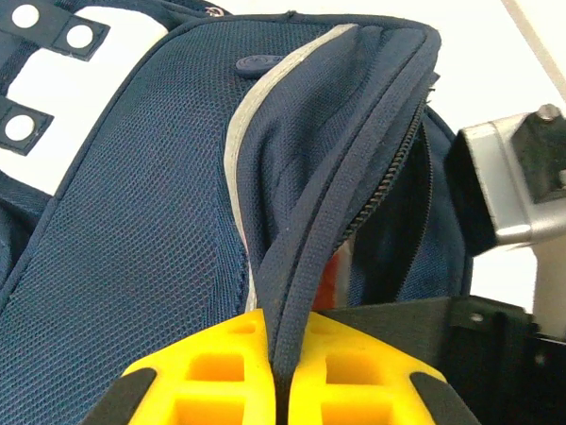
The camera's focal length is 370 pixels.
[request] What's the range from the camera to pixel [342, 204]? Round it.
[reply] 7 centimeters
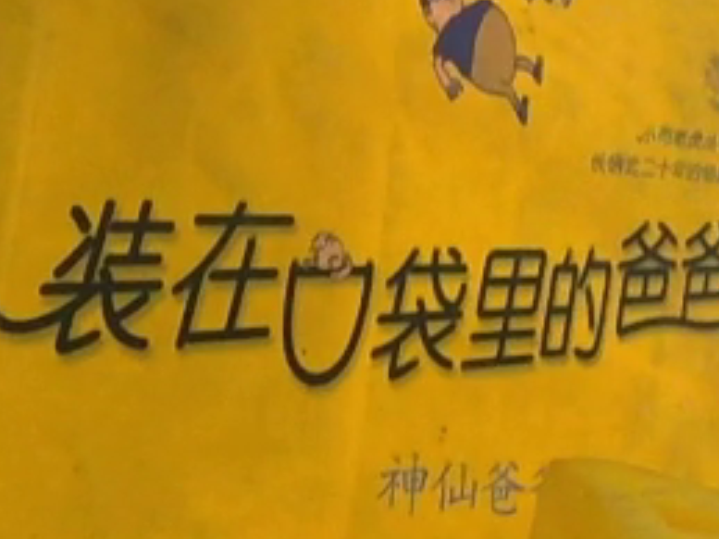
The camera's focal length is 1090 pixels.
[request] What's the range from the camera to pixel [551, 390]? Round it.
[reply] 15 centimeters
